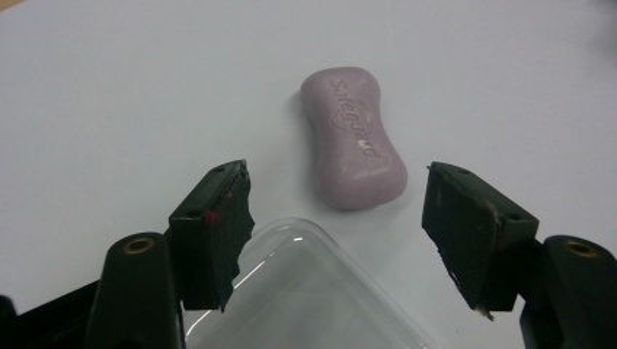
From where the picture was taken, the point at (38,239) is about 18.0 centimeters away.
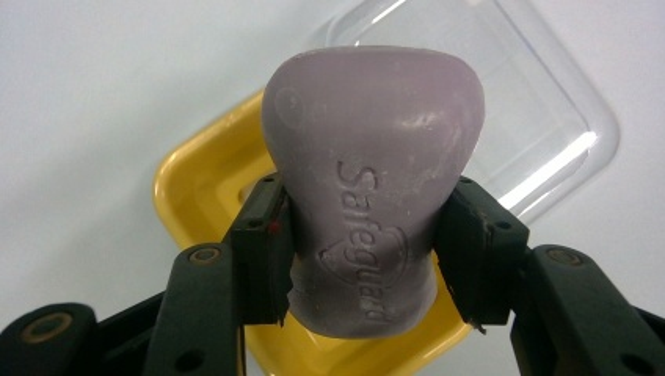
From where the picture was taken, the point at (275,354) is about 14.4 centimeters away.
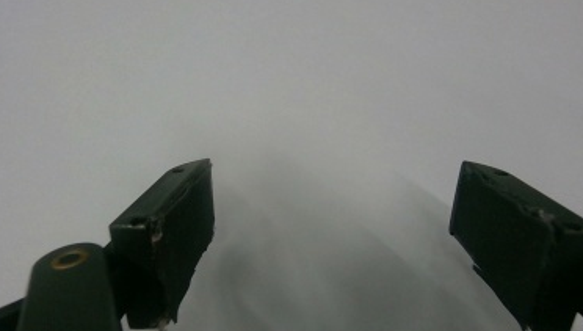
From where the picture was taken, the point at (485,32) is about 21.8 centimeters away.
